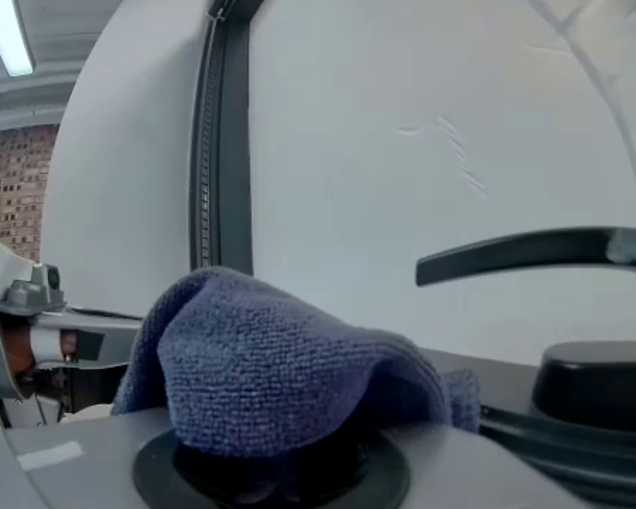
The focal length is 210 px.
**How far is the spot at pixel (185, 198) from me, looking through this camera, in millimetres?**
about 349 millimetres

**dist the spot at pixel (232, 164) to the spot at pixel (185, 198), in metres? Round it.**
about 0.11 metres

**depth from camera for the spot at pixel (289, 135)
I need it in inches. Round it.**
about 11 inches

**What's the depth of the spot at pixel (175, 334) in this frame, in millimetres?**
about 60 millimetres

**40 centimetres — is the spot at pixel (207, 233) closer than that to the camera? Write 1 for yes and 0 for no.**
1

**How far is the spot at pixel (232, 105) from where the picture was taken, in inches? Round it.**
about 14 inches

